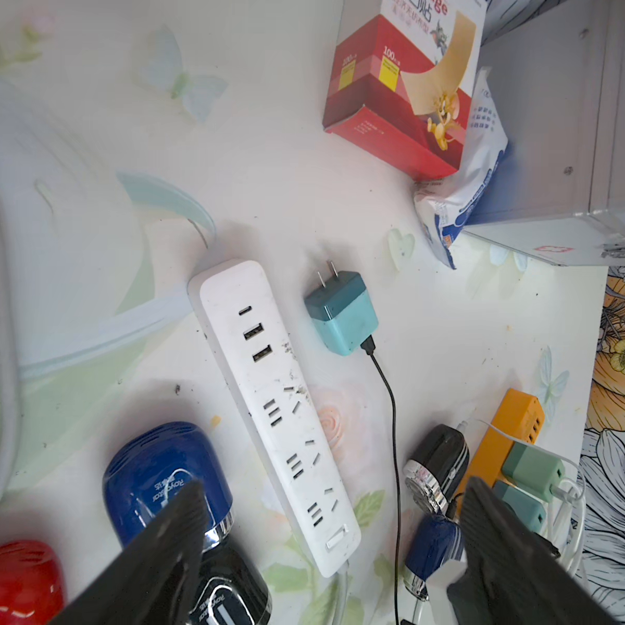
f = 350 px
Is the power strip @ <232, 296> narrow enough for fingers limited to a 2 cm opening?

no

Keeping the power strip @ <232, 296> where it is, which way must the bandage box @ <409, 44> be moved to reach it, right or left?

left

Horizontally in the photo, is the path from the teal charger @ <339, 307> to the power strip @ <232, 296> to the right or to the left?

left

Vertically in the image, from the power strip @ <232, 296> to the bandage box @ <409, 44>: up or down?

up

Picture-wise, does getting the bandage box @ <409, 44> to the teal charger @ <339, 307> require moving it down or up?

down

